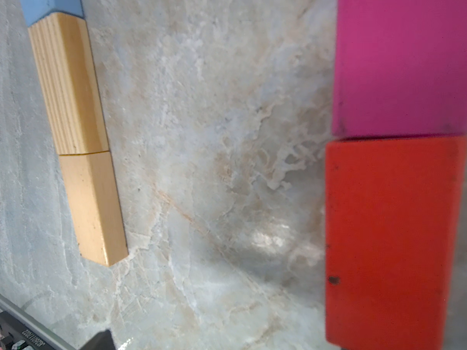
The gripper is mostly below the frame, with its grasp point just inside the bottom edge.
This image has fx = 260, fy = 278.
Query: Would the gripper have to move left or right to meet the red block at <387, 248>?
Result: right
